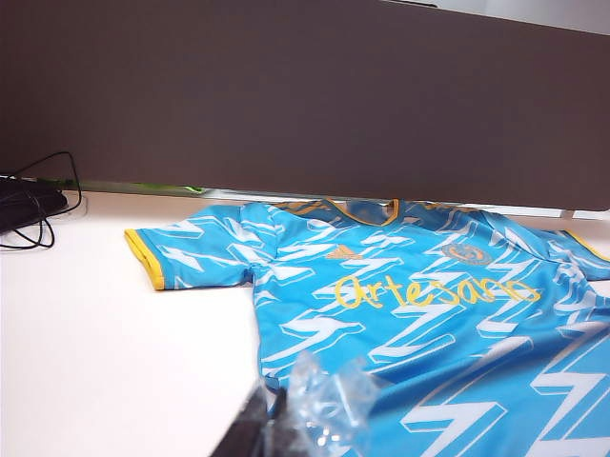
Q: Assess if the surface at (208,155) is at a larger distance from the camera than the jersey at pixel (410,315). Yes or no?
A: yes
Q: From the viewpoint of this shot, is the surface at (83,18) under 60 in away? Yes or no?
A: yes
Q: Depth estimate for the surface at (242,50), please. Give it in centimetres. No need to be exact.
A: 64 cm
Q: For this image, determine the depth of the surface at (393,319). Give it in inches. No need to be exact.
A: 18 in
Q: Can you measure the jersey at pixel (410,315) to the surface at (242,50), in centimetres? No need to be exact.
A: 45 cm
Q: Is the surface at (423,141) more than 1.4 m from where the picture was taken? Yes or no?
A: no
